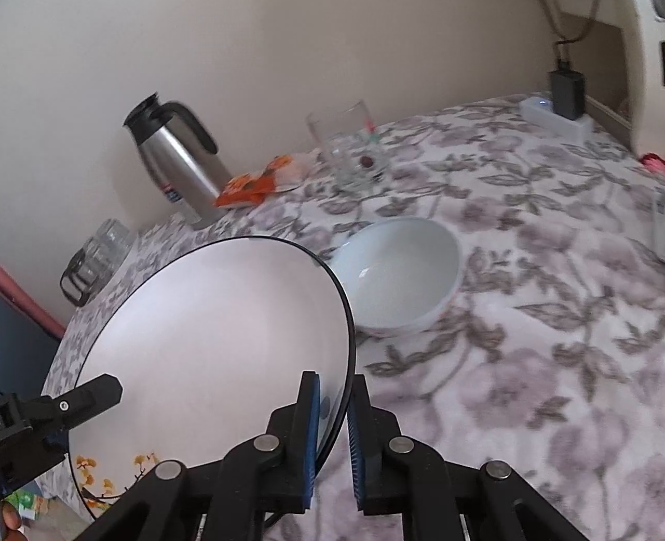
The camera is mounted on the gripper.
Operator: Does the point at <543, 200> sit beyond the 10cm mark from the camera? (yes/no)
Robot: yes
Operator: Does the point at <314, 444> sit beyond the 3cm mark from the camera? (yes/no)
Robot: yes
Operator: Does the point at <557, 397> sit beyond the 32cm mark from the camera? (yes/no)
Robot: no
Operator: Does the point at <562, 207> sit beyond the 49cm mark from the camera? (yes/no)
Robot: no
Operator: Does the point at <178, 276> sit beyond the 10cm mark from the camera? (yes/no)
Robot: yes
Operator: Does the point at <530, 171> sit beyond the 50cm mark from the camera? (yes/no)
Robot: no
